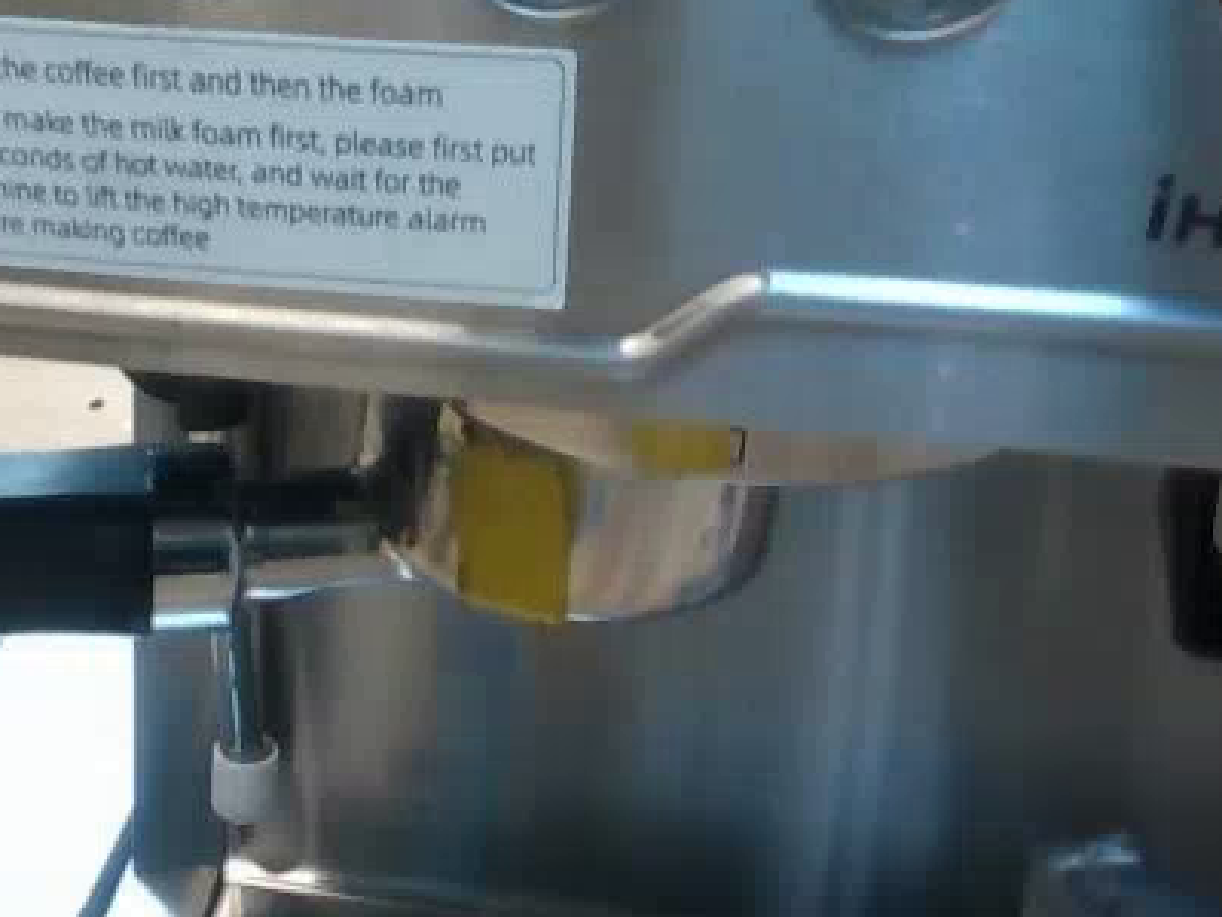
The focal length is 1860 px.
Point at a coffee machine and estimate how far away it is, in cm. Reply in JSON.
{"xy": [890, 212], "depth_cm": 16.9}
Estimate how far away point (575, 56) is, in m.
0.166
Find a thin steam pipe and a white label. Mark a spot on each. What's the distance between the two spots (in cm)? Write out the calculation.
Thin steam pipe: pixel (242, 670), depth ≈ 34.3 cm
White label: pixel (203, 151), depth ≈ 17.7 cm
Gap across the image ≈ 5.5 cm
Depth gap = 34.3 − 17.7 = 16.6 cm
Distance = √(gap across the image² + depth gap²) = √(5.5² + 16.6²) = 17.5 cm
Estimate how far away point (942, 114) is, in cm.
16.3
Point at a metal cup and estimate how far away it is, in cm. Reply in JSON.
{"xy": [646, 542], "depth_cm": 24.0}
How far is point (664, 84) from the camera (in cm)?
16.6
